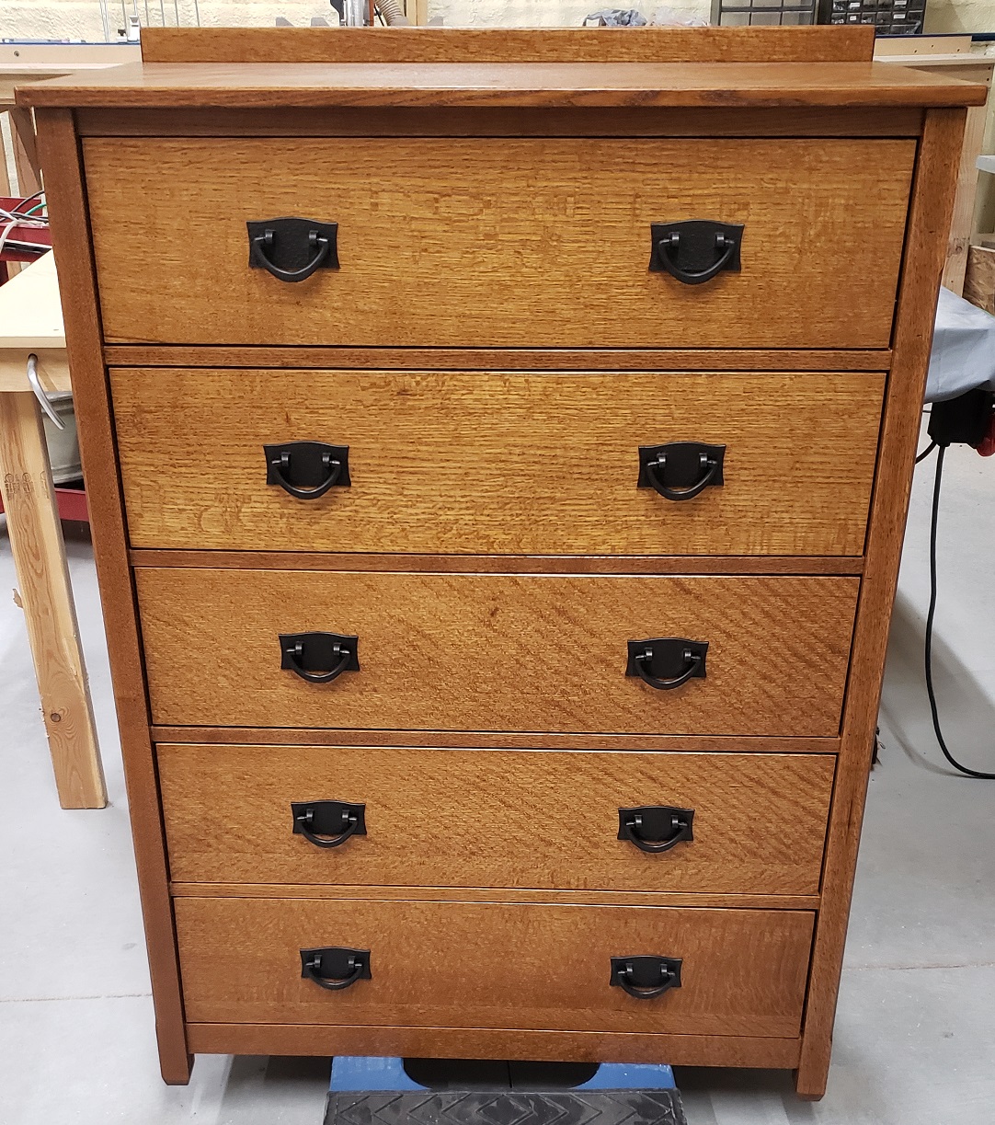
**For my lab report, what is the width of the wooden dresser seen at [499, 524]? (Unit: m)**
0.92 m

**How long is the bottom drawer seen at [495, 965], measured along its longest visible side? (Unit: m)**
0.80 m

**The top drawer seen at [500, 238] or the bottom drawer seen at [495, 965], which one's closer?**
the top drawer

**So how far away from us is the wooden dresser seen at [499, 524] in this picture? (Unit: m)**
1.98 m

